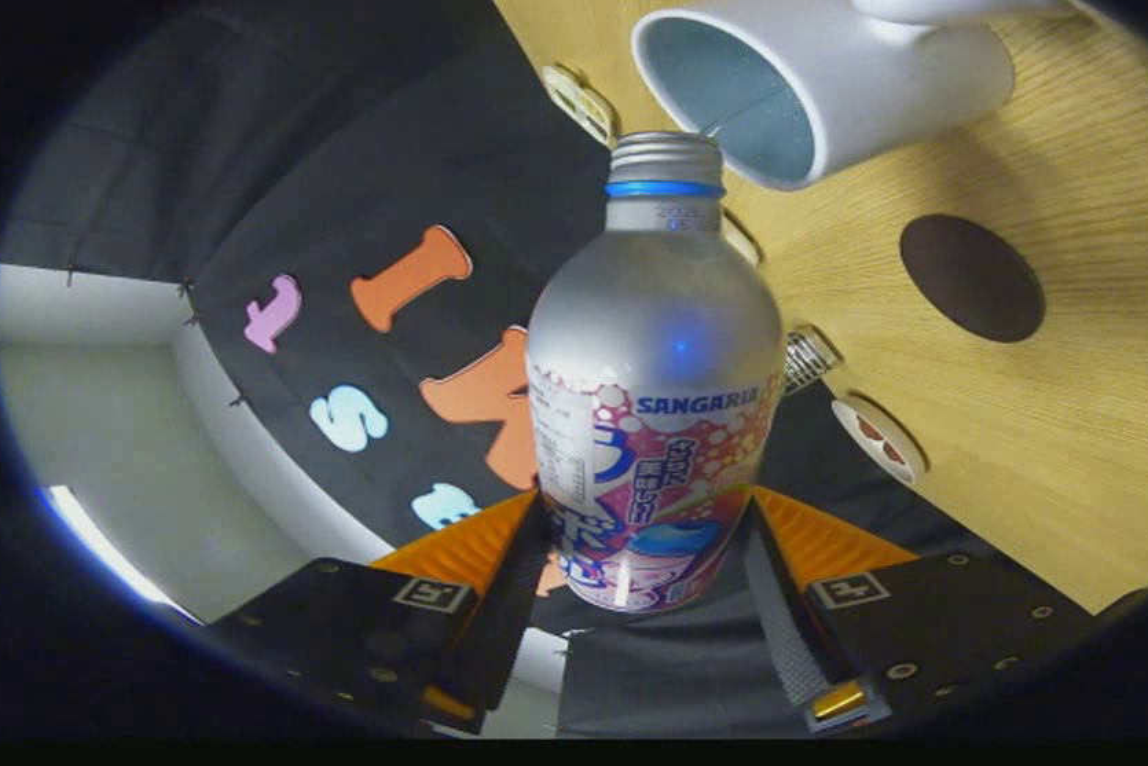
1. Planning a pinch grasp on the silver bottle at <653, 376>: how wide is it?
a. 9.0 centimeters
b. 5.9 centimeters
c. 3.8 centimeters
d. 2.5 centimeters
b. 5.9 centimeters
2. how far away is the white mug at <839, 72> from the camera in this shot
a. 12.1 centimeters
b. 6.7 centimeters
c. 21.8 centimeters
b. 6.7 centimeters
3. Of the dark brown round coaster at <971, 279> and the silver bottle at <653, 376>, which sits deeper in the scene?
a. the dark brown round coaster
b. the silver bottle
a. the dark brown round coaster
